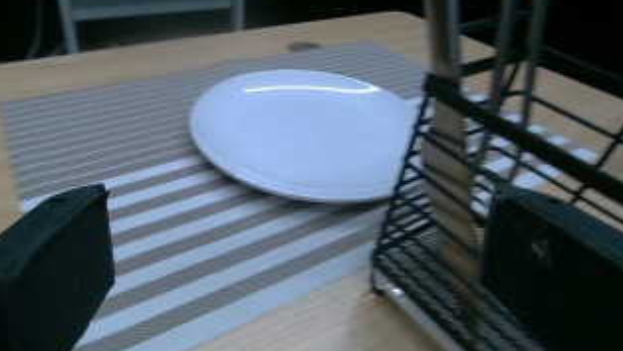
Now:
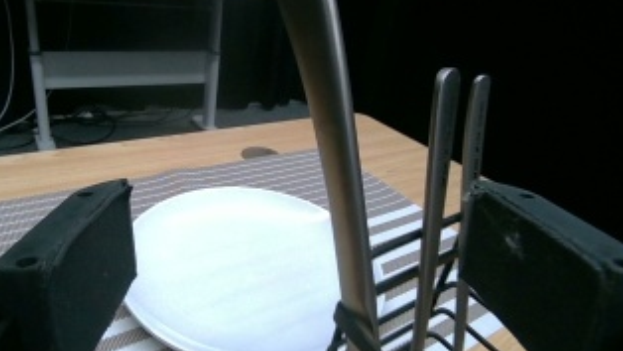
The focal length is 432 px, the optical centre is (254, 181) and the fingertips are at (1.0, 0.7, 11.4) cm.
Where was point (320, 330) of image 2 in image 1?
[385, 173]
